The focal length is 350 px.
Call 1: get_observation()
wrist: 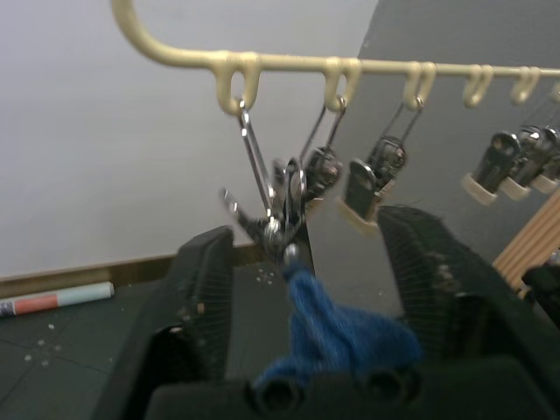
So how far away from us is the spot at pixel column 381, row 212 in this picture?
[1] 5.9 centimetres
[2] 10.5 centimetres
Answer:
[2] 10.5 centimetres
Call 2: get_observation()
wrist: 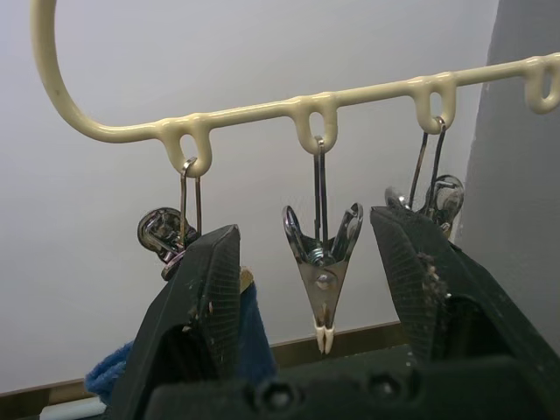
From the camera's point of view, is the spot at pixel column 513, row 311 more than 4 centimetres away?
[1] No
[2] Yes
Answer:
[2] Yes
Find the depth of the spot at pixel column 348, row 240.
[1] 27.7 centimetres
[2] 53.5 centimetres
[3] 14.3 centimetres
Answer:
[3] 14.3 centimetres
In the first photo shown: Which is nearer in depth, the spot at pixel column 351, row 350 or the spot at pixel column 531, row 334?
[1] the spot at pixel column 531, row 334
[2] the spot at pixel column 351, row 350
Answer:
[1] the spot at pixel column 531, row 334
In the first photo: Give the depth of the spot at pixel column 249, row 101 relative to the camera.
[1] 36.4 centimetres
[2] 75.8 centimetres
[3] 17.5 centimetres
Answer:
[3] 17.5 centimetres
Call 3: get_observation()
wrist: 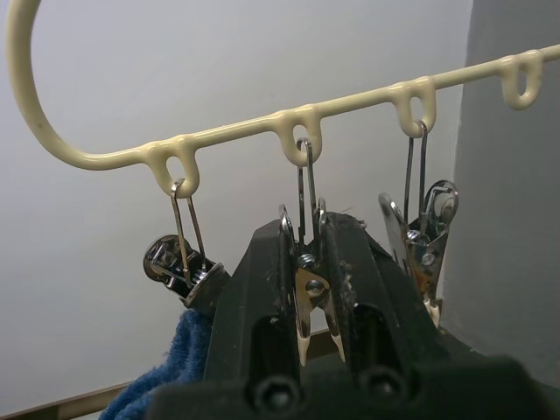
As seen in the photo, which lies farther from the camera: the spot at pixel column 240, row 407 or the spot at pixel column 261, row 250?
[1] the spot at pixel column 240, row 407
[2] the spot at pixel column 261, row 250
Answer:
[2] the spot at pixel column 261, row 250
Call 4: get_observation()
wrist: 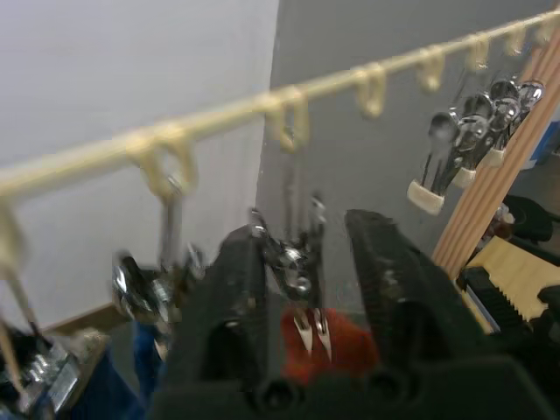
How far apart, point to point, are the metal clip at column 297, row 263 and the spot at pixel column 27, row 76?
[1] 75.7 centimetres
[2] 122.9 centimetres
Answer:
[1] 75.7 centimetres
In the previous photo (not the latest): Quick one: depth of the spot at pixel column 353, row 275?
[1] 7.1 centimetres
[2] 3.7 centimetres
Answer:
[1] 7.1 centimetres
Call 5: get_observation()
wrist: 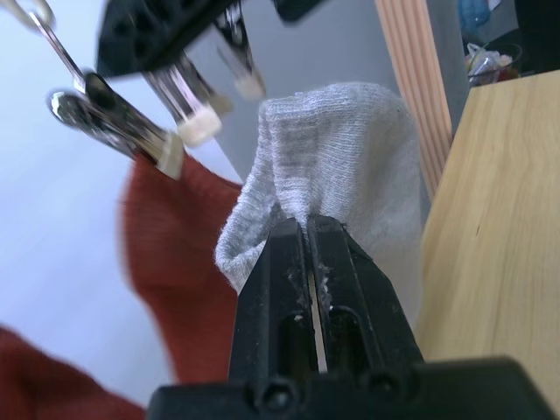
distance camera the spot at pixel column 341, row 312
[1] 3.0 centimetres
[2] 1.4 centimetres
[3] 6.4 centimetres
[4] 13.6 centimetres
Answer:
[3] 6.4 centimetres
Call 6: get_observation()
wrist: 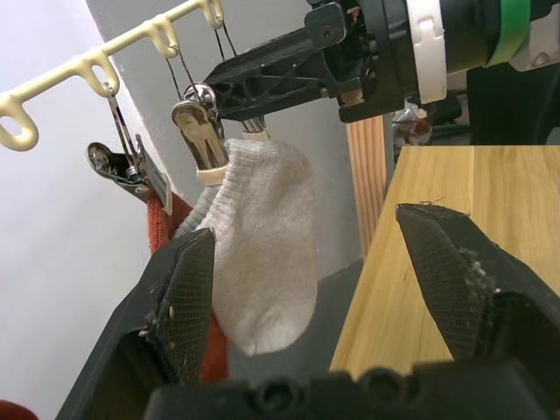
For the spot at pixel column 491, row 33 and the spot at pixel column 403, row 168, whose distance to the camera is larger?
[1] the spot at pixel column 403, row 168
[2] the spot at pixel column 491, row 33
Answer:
[1] the spot at pixel column 403, row 168
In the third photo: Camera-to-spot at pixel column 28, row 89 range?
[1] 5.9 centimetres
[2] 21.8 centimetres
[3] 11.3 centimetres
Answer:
[3] 11.3 centimetres
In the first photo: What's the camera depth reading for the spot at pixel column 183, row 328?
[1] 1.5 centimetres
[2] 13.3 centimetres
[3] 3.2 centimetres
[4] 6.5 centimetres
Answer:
[4] 6.5 centimetres
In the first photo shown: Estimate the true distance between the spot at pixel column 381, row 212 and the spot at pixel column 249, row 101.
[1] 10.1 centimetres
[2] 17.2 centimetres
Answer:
[1] 10.1 centimetres
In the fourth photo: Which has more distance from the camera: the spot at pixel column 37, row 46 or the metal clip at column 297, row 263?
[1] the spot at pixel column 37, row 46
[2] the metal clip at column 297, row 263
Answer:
[1] the spot at pixel column 37, row 46
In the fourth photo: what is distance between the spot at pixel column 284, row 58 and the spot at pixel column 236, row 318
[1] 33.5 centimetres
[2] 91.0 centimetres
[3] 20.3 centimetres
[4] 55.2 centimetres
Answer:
[2] 91.0 centimetres
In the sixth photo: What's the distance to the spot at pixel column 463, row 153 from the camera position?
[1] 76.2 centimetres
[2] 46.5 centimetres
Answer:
[2] 46.5 centimetres
